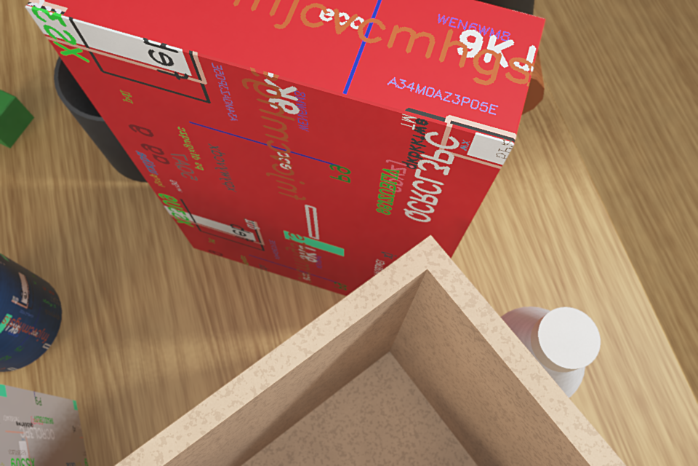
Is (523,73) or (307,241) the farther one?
(307,241)

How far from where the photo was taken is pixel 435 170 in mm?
249

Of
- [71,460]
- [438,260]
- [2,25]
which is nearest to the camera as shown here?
[438,260]

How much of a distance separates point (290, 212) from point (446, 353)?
118 millimetres

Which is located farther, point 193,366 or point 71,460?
point 193,366

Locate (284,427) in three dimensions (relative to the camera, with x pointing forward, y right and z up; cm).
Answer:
(41.5, -4.4, -13.3)

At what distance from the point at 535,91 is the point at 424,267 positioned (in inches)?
7.56

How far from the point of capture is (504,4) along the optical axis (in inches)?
13.03

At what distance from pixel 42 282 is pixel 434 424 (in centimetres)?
31.4

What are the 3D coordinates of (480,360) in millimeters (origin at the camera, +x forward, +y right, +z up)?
(277, 61, -59)

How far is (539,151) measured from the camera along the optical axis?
1.750ft

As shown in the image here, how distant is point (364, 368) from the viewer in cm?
44.5

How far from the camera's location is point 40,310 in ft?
1.431

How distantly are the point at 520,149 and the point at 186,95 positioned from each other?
35.5 cm

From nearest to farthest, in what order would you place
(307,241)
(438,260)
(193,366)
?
(438,260) < (307,241) < (193,366)

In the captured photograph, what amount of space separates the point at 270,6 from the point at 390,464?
1.095ft

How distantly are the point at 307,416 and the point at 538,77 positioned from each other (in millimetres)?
288

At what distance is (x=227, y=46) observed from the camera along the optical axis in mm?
226

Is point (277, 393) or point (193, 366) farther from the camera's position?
point (193, 366)

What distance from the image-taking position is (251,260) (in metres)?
0.474

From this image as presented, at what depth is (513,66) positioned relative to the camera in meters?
0.224

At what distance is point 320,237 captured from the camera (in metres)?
0.372

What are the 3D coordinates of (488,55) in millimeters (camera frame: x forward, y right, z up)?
(226, 52, 66)
